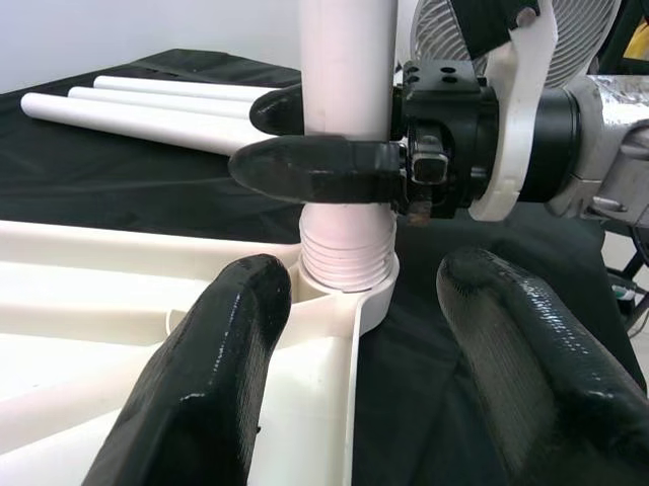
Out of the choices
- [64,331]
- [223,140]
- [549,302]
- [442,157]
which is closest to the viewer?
[549,302]

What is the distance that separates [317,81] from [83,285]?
17.1 centimetres

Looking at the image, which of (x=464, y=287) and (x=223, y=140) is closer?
(x=464, y=287)

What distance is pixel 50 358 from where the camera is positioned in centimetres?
19.7

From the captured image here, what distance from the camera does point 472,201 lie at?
17.3cm

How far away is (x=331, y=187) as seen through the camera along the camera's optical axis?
0.493ft

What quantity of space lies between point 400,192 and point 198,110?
32.2 cm

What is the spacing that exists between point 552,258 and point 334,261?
0.189m

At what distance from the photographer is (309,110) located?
0.543 ft

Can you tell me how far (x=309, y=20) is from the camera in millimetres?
147

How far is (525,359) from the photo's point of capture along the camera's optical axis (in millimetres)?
63

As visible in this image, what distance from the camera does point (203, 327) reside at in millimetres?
66

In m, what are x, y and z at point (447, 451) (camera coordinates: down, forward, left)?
(0.095, 0.186, -0.054)

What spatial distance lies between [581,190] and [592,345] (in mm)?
124

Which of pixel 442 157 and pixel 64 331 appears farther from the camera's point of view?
pixel 64 331

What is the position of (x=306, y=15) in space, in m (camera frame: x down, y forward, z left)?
(-0.081, 0.147, 0.007)

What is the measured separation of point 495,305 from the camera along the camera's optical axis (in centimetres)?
7.3
